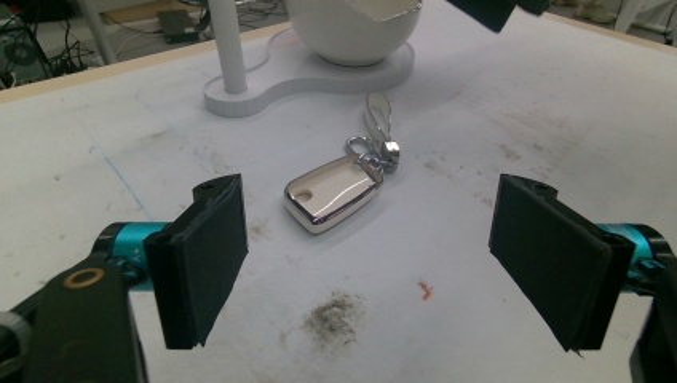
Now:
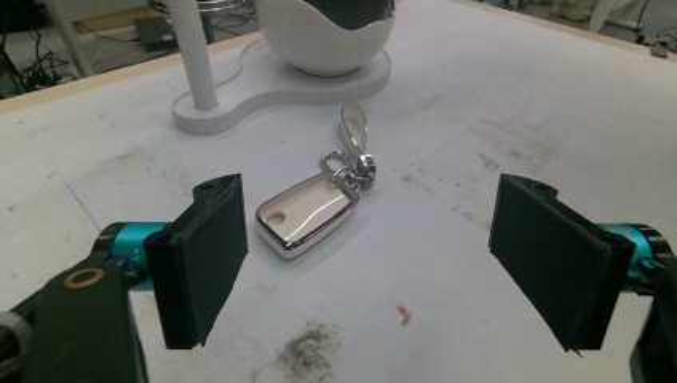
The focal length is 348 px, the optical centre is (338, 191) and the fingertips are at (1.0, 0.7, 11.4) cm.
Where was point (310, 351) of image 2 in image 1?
[335, 318]
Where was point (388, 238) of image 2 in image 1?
[411, 219]
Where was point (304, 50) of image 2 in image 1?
[330, 40]
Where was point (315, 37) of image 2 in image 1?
[342, 27]
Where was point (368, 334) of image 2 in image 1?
[390, 305]
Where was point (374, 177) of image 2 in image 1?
[398, 162]
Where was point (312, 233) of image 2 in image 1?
[337, 211]
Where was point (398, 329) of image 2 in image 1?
[419, 303]
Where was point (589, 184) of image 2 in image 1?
[611, 178]
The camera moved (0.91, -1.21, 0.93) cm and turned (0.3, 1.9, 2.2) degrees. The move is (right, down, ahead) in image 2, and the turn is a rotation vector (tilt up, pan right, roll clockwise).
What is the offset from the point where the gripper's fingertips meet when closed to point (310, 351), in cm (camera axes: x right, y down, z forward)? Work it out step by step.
Same point in image 1: (335, 318)
Lens distortion: small
Without the rotation = (335, 318) rotated by (-0.3, -1.9, -2.2) degrees = (328, 320)
Parallax in y = 320 - 351 = -31 px
Pixels from centre = 320 - 191 = 129 px
Depth = (focal length × move down - pixels from centre × move ahead) / parallax = (348 × (-1.21) - 129 × 0.93) / (-31) = (-421.08 - 119.97) / (-31) = -541.05 / (-31) = 17.5 cm
Right of the camera = (x - centre x) × depth / focal length = (310 - 338) × 17.5 / 348 = -1.4 cm
Down from the camera = (y - centre y) × depth / focal length = (351 - 191) × 17.5 / 348 = 8.0 cm
From the fingertips = (right, down, depth) - fingertips = (-1.4, 8.0, 17.5) - (1.0, 0.7, 11.4) = (-2.4, 7.3, 6.1) cm
Between the fingers? no
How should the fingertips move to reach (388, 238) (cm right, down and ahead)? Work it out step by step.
Same point in image 1: (411, 219)
Lens distortion: small
Without the rotation = (411, 219) rotated by (-0.3, -1.9, -2.2) degrees = (400, 218)
Parallax in y = 218 - 238 = -20 px
Pixels from centre = 218 - 191 = 27 px
Depth = (focal length × move down - pixels from centre × move ahead) / parallax = (348 × (-1.21) - 27 × 0.93) / (-20) = (-421.08 - 25.11) / (-20) = -446.19 / (-20) = 22.3 cm
Right of the camera = (x - centre x) × depth / focal length = (388 - 338) × 22.3 / 348 = 3.2 cm
Down from the camera = (y - centre y) × depth / focal length = (238 - 191) × 22.3 / 348 = 3.0 cm
From the fingertips = (right, down, depth) - fingertips = (3.2, 3.0, 22.3) - (1.0, 0.7, 11.4) = (2.2, 2.3, 10.9) cm
Between the fingers? no
